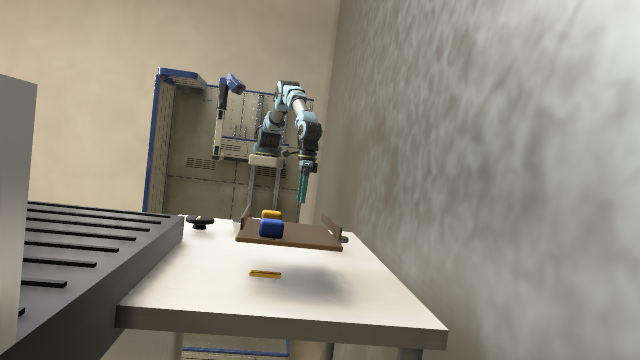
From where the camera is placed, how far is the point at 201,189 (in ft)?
7.415

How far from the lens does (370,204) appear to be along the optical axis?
1.757 meters

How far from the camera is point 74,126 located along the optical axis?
344.4cm

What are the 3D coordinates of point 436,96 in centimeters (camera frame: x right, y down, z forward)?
(32.7, -23.5, 116.4)

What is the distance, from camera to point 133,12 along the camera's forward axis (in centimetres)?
343.5

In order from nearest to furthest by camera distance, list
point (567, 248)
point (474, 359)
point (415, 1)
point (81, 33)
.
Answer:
point (567, 248) < point (474, 359) < point (415, 1) < point (81, 33)

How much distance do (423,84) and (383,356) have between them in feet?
2.900

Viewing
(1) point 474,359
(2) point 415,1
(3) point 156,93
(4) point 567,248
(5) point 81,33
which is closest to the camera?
(4) point 567,248

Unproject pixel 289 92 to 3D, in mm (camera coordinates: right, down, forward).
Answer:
(-120, -346, 1637)

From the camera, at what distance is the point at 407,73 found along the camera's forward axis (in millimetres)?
1457

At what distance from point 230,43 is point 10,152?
3402 mm

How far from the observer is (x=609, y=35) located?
1.864ft

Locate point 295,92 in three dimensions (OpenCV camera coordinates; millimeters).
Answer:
(-96, -341, 1617)

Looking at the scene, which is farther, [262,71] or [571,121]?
[262,71]

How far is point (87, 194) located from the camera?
3493 mm

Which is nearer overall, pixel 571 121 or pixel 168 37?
pixel 571 121

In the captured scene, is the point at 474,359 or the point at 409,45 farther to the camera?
the point at 409,45

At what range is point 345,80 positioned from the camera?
9.267 feet

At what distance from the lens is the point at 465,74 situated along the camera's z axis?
39.28 inches

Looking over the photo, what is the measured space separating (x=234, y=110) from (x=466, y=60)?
1.498 m

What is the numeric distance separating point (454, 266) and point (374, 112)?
106.8cm

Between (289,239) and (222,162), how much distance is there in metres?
1.495

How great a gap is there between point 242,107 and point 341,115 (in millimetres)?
802
